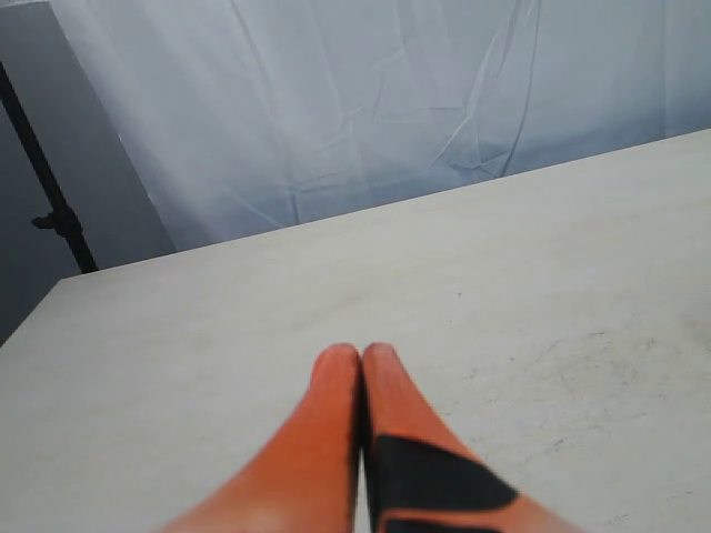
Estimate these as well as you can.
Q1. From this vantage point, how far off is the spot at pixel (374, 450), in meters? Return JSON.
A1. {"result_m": 0.085}

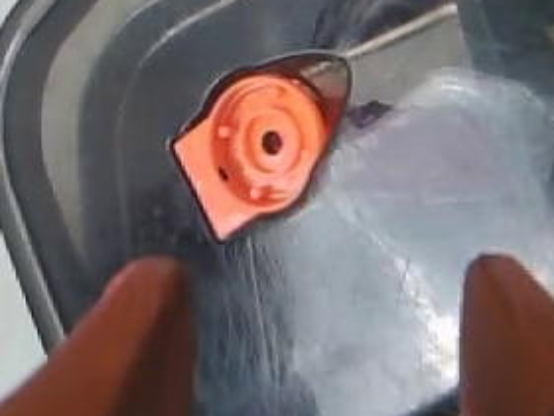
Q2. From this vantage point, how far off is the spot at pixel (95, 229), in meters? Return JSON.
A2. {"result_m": 0.286}

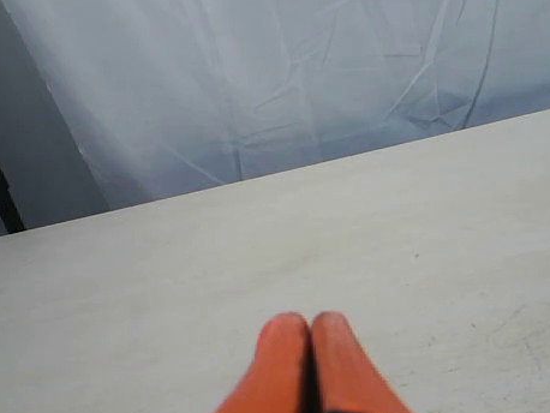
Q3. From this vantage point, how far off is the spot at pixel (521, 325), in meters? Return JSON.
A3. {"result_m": 0.382}

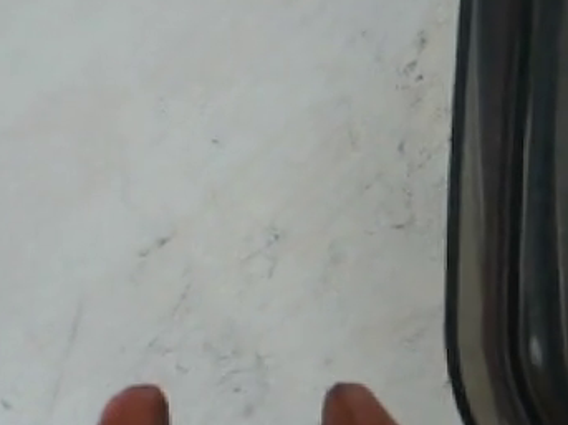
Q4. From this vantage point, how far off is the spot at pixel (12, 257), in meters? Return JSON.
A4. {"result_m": 0.237}

